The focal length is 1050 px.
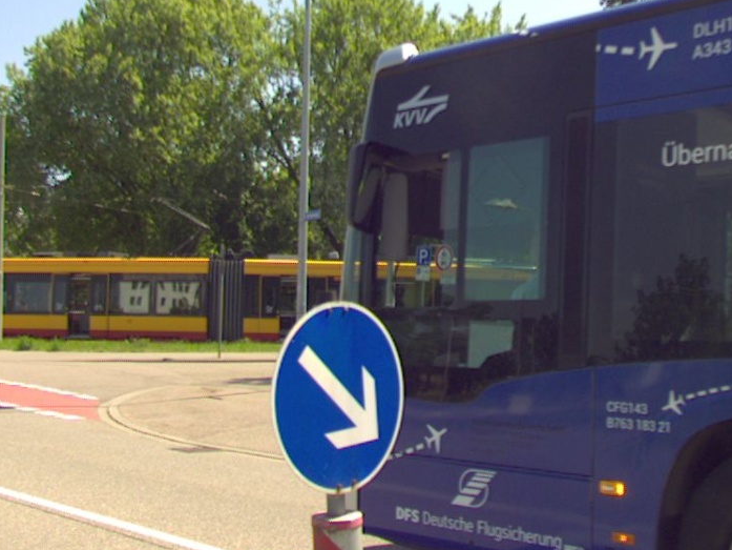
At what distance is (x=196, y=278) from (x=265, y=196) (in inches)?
665

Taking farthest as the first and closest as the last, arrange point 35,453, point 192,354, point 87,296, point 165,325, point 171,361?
point 87,296
point 165,325
point 192,354
point 171,361
point 35,453

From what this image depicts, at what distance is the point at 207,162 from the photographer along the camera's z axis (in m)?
58.5

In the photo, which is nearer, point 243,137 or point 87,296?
point 87,296

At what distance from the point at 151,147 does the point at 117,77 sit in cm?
361

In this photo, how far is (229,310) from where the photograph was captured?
38.7 metres

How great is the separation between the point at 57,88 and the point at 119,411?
40.8 m

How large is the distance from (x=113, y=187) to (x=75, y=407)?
4267 centimetres

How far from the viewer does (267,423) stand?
1419 cm

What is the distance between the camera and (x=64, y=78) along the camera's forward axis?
5309 cm

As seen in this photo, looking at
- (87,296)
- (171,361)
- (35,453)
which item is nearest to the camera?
(35,453)

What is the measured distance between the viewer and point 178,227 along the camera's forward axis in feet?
170

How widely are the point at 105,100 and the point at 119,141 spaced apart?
2297 mm

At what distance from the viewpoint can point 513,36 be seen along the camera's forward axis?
16.9 feet

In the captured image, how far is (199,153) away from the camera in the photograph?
53167 millimetres

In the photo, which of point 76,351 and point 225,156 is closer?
point 76,351

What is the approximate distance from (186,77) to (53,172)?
11.5 metres

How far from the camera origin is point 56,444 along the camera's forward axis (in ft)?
40.3

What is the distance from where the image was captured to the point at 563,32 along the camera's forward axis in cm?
489

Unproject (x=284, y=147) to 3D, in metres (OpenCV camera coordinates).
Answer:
(-4.67, -7.09, 60.18)

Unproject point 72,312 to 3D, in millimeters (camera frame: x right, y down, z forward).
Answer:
(-11359, 1440, 41106)

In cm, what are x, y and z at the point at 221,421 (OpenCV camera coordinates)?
(-199, 195, 1447)
